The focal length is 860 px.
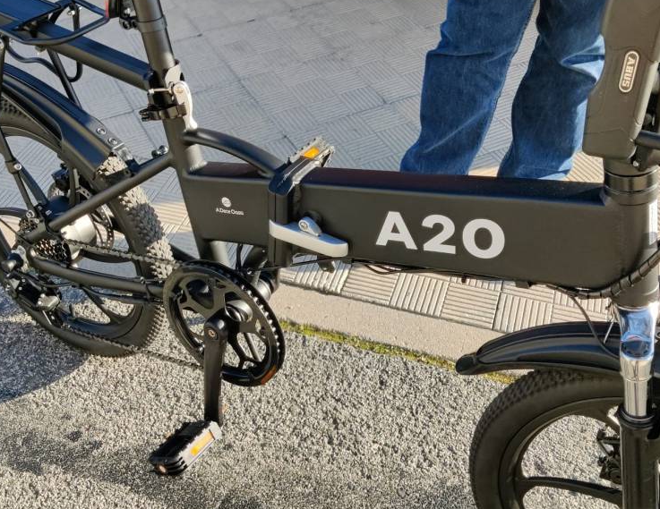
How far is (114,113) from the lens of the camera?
3692mm

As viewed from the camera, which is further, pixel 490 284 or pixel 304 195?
pixel 490 284

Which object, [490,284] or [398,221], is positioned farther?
[490,284]

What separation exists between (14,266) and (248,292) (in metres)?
0.89

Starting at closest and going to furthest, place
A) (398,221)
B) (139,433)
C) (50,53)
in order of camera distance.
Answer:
(398,221)
(50,53)
(139,433)

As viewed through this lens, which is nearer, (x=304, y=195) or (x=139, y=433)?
(x=304, y=195)

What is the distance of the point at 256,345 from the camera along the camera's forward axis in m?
2.58

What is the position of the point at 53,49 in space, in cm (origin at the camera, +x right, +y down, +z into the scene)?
(-64, -48, 201)

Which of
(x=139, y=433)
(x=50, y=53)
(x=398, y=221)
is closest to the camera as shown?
(x=398, y=221)

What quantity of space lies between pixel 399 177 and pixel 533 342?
0.42m

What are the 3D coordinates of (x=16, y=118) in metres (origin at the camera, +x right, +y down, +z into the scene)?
(-0.83, -0.36, 2.30)

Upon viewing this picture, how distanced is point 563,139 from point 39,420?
1.77 meters

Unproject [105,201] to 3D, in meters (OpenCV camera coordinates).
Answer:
(-0.56, -0.13, 2.17)

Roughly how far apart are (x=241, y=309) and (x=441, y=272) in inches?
20.8

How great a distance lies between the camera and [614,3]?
1.18m

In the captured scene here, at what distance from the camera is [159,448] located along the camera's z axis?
218 cm

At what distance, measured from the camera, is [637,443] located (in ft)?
5.12

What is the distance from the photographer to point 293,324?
8.99 ft

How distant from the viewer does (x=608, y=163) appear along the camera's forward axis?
142 centimetres

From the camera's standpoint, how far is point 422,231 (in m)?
1.70

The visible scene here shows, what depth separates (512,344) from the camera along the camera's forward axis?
1.67m

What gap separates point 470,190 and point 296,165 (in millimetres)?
402

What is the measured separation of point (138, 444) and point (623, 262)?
1494 millimetres
